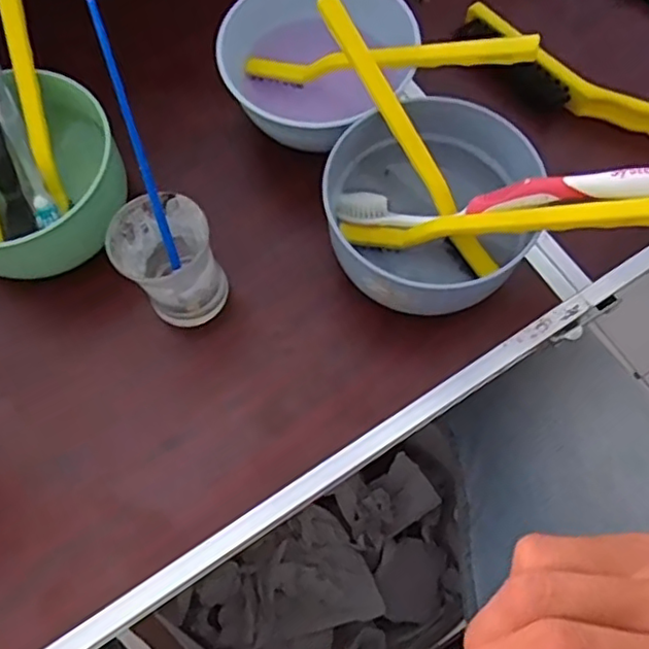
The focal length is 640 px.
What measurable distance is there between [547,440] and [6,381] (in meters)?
0.329

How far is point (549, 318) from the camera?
352 millimetres

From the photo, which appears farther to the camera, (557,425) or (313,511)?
(313,511)

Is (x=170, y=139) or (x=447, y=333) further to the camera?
(x=170, y=139)

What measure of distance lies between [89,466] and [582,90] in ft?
1.176

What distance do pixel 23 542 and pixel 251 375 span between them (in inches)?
5.52

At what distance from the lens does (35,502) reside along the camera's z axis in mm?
328

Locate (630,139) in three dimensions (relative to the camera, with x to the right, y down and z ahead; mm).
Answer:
(192, -116, 402)

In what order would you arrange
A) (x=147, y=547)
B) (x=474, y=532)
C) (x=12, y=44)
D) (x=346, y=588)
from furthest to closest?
(x=346, y=588), (x=474, y=532), (x=12, y=44), (x=147, y=547)

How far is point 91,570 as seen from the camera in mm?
313

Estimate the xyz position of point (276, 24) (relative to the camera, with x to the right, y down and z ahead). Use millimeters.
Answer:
(-29, -182, 389)

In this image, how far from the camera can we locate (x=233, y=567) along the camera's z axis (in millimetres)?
744

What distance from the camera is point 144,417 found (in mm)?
343

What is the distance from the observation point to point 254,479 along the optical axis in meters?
0.325

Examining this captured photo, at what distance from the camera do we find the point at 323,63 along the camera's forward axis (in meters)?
0.377

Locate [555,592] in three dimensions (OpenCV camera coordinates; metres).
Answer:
(0.073, 0.084, 0.202)

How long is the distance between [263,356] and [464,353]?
11.1 centimetres

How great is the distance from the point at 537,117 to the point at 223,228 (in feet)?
0.703

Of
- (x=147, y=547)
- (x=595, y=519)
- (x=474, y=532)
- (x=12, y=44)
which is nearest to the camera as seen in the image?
(x=147, y=547)

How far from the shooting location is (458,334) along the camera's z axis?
355 millimetres

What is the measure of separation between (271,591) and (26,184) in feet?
1.741

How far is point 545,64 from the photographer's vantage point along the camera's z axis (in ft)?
1.308

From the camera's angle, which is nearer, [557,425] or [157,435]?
[157,435]
